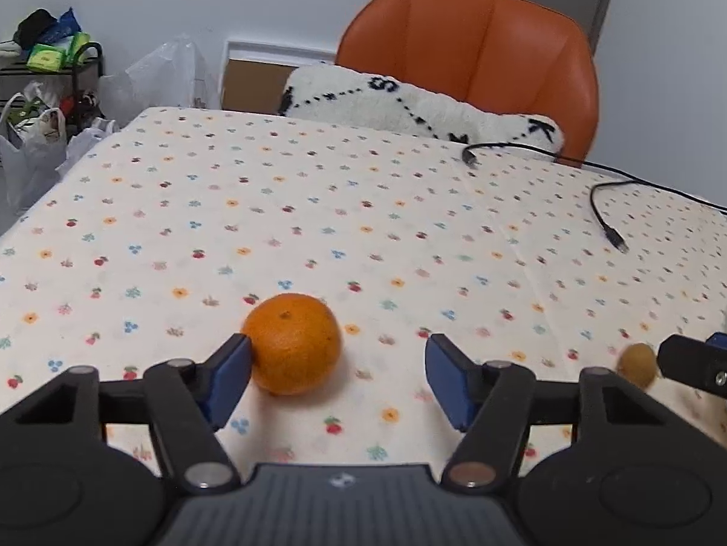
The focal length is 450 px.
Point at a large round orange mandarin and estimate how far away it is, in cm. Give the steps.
Location: (293, 333)
Endpoints: (282, 294), (304, 392)
Apparent size = sqrt((304 - 282)^2 + (392 - 294)^2) = 100 px
True size: about 4.0 cm
Depth = focal length * true size / apparent size = 450 * 4.0 / 100 = 18.0 cm
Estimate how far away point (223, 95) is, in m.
1.481
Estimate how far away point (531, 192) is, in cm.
37.9
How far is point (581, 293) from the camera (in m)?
0.271
